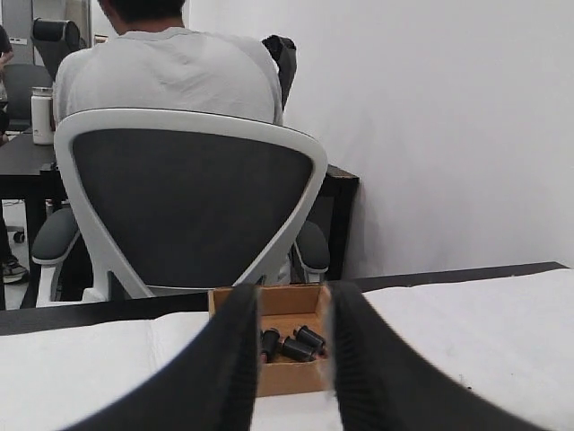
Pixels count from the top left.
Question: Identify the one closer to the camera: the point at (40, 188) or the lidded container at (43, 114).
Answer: the point at (40, 188)

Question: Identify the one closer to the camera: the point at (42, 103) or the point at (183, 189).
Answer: the point at (183, 189)

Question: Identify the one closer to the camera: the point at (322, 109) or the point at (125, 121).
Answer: the point at (125, 121)

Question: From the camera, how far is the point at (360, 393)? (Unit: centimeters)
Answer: 8.4 centimeters

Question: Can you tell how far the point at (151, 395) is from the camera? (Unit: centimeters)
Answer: 6.7 centimeters

